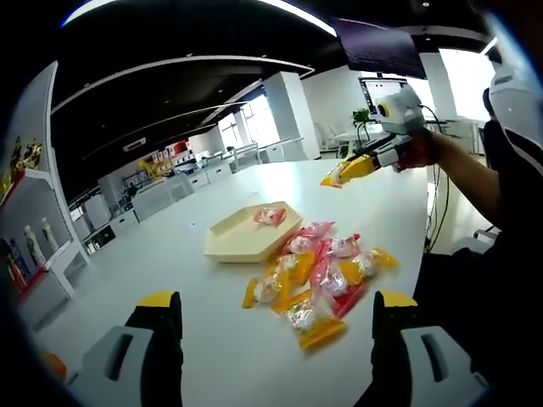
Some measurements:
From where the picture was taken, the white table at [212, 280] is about 279 millimetres away.
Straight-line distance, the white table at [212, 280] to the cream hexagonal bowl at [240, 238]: 119 millimetres.
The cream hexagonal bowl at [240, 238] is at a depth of 377 millimetres.
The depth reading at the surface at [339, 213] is 371 millimetres.
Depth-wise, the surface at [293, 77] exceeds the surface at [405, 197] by 3323 millimetres.
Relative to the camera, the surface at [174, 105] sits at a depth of 3548 millimetres.
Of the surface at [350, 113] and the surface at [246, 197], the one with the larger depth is the surface at [350, 113].
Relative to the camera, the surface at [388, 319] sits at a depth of 63 millimetres.
